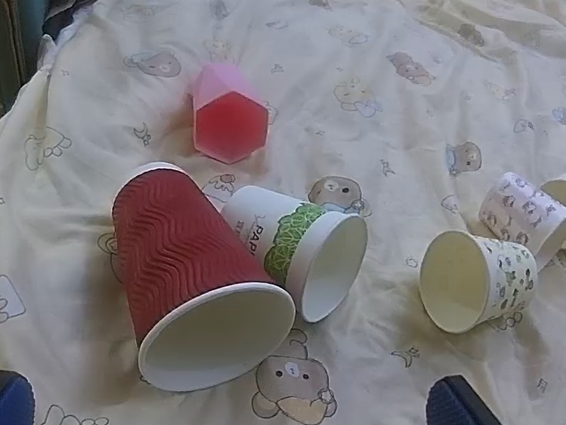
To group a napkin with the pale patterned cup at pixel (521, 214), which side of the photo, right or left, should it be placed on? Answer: right
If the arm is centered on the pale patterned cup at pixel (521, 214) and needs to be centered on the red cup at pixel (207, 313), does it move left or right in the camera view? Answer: left
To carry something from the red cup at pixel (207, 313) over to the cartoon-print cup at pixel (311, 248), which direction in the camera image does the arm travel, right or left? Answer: right
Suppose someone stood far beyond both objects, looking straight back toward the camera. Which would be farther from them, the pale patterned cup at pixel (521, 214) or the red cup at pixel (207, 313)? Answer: the red cup
